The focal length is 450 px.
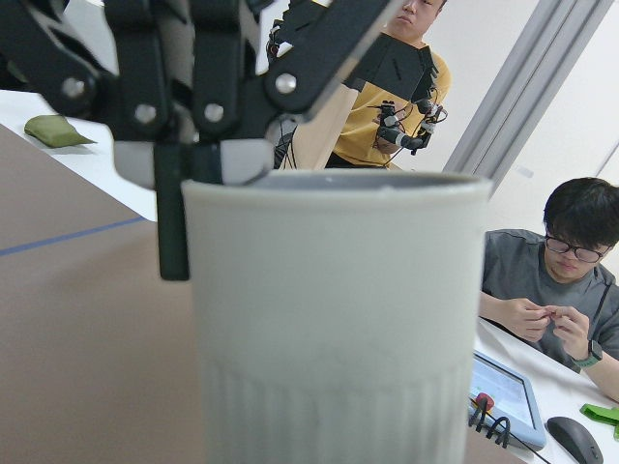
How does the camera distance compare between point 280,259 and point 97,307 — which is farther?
point 97,307

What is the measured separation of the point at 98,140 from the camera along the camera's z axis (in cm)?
118.8

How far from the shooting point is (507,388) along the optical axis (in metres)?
0.867

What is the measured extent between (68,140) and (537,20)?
1011 millimetres

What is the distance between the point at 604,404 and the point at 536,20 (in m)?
1.004

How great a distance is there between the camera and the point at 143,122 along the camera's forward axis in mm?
144

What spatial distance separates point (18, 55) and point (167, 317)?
0.421 metres

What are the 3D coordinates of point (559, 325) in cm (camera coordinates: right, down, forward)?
(56.6, 21.6, 101.6)

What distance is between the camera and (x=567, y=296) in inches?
48.47

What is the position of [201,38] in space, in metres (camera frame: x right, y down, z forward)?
(-0.034, -0.060, 0.139)

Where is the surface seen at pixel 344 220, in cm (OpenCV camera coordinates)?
(0.9, -0.3, 12.2)

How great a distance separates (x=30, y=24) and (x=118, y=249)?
505 mm

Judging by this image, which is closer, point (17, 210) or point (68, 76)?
point (68, 76)

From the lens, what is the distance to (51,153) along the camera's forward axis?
1004 millimetres

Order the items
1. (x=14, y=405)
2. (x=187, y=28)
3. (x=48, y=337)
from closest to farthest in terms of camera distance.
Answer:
(x=187, y=28), (x=14, y=405), (x=48, y=337)

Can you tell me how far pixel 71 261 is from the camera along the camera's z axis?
54.1 centimetres

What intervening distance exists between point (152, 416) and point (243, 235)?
338 millimetres

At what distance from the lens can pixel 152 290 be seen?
21.95 inches

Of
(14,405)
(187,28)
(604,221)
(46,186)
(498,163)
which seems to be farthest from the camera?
(604,221)

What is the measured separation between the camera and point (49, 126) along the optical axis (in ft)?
3.428

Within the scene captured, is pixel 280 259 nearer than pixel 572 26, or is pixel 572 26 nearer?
pixel 280 259

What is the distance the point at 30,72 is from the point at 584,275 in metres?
1.396

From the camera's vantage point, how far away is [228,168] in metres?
0.145
